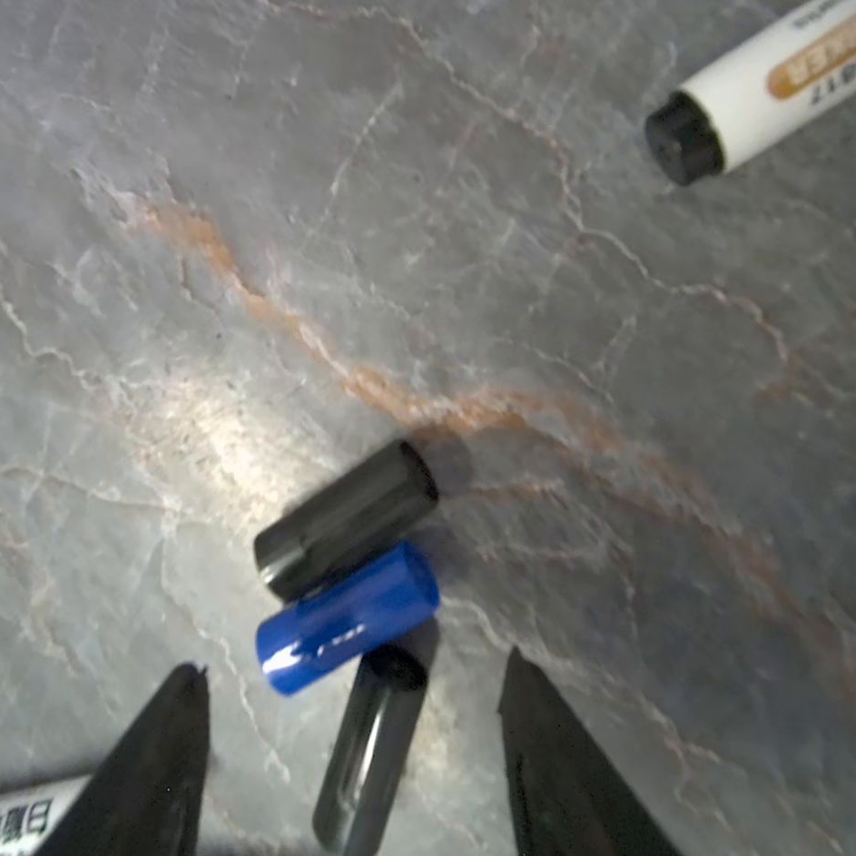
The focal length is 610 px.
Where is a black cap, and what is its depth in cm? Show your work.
Position in the image: (684, 145)
Edges: (664, 103), (701, 176)
Size in pixels = √((701 - 664)² + (176 - 103)²) = 82 px
True size ≈ 1.2 cm
Depth = focal length · true size / size in pixels = 610 · 1.2 / 82 = 8.9 cm
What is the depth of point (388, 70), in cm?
11.1
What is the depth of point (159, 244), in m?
0.127
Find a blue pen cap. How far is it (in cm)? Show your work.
Position in the image: (358, 614)
Edges: (261, 668), (431, 572)
Size in pixels = √((431 - 261)² + (668 - 572)²) = 195 px
True size ≈ 3.6 cm
Depth = focal length · true size / size in pixels = 610 · 3.6 / 195 = 11.3 cm
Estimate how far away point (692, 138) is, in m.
0.089
